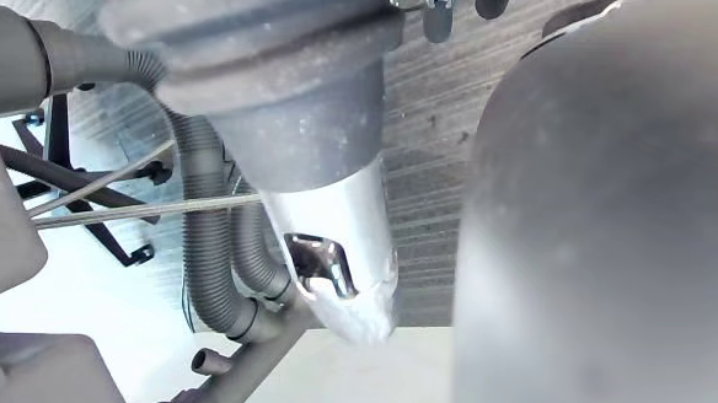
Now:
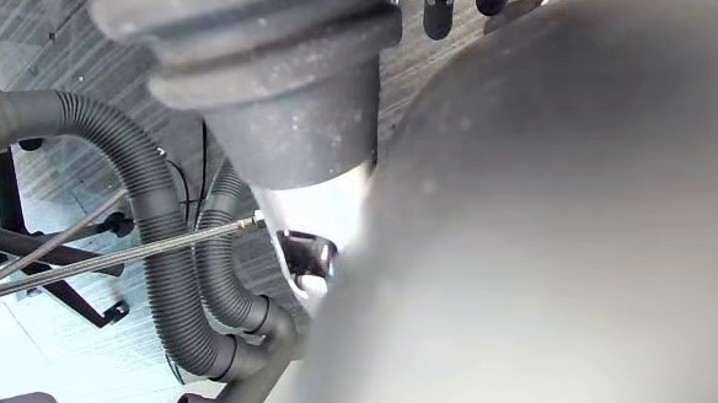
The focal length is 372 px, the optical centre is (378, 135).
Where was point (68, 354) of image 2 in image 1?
[93, 286]
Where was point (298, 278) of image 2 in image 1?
on the gripper
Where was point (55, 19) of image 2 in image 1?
out of view
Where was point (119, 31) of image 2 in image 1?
on the gripper
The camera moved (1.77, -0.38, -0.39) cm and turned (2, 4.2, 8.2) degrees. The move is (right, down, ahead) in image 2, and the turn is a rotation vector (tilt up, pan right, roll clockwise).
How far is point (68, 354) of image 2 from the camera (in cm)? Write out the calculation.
Match in image 1: (93, 286)
Lens distortion: small
Corrected for the turn = (93, 286) rotated by (-2, -4.2, -8.2) degrees = (70, 356)
Disparity in x = 70 − 68 = 2 px, too small to triangulate
Depth by eye ≈ 116.5 cm
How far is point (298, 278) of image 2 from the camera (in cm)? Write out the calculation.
Match in image 1: it moves with the camera, so can't triangulate
Depth by eye ≈ 9.2 cm
